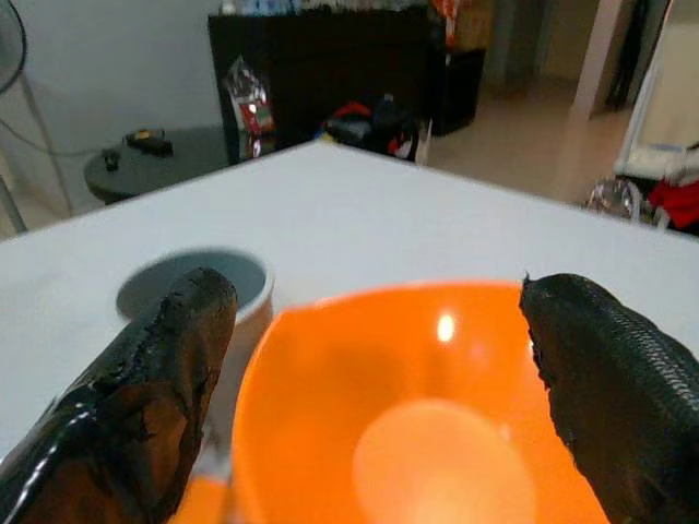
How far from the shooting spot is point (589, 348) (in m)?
0.076

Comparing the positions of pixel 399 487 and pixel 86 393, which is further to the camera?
pixel 399 487

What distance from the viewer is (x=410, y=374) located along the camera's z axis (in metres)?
0.261

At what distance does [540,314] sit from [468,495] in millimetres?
165

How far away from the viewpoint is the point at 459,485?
222mm

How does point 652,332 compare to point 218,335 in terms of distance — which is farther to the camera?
point 218,335

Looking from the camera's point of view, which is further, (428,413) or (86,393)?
(428,413)

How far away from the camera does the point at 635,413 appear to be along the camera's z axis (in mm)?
64

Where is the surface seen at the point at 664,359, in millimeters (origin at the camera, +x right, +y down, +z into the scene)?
(46, 15, 64)

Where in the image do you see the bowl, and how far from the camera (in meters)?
(427, 436), 0.244 meters

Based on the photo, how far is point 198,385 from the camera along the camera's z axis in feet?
0.250

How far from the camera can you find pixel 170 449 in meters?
0.066

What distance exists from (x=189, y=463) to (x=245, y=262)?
199 mm

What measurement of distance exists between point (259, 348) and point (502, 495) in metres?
0.140

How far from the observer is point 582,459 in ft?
0.261

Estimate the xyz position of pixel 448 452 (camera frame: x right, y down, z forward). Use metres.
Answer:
(0.053, 0.104, 0.236)

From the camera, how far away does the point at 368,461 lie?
0.233 metres

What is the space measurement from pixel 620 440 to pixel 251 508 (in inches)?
5.30
